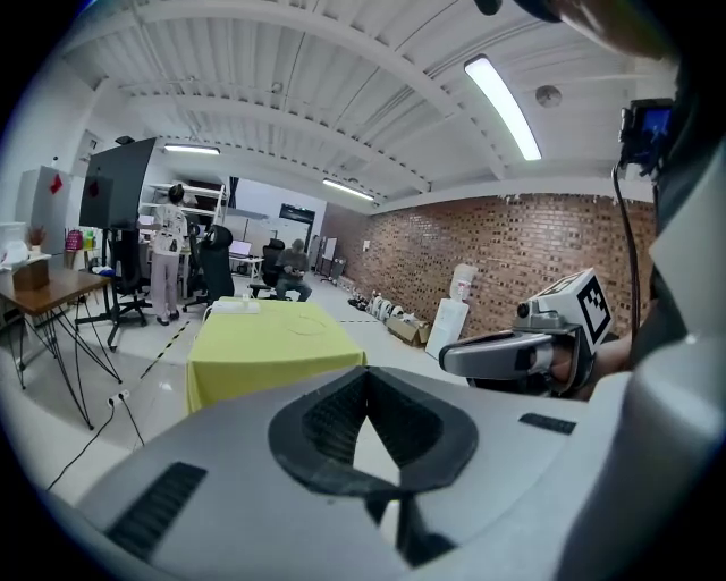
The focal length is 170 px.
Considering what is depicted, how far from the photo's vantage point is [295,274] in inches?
101.59

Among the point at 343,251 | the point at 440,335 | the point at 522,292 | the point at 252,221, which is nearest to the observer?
the point at 522,292

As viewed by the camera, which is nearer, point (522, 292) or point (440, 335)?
point (522, 292)

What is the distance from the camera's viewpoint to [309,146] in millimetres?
2561

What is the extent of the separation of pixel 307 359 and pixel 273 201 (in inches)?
297.54

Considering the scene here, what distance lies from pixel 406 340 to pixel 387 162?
2940 mm

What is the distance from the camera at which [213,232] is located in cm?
100.7

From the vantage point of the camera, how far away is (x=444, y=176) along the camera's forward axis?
2653 mm

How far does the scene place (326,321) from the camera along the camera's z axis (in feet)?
2.849

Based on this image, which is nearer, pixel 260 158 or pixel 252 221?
pixel 260 158

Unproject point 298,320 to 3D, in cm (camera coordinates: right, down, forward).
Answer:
(-32.7, 18.8, 79.9)

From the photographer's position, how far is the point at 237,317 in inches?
25.73

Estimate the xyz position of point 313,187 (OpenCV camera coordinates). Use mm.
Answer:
(-1306, -2378, 3902)

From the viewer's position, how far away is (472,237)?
225.0cm

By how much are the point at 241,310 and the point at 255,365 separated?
14.46 inches

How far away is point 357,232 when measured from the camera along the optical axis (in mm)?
5338

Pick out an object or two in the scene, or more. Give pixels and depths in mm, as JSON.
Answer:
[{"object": "table", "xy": [267, 342], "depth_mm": 553}]

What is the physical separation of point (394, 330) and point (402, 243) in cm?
185.1
